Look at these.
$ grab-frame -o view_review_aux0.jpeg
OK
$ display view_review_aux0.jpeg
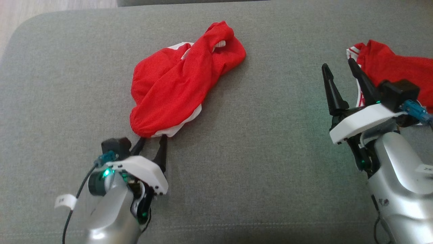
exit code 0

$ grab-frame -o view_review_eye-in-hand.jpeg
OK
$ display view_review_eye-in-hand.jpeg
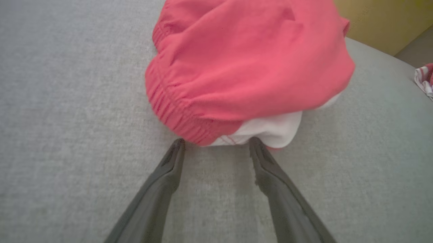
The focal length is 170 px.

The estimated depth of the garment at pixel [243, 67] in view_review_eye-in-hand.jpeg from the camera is 8.7 cm.
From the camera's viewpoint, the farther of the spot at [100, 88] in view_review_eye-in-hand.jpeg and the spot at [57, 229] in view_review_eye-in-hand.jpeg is the spot at [100, 88] in view_review_eye-in-hand.jpeg.
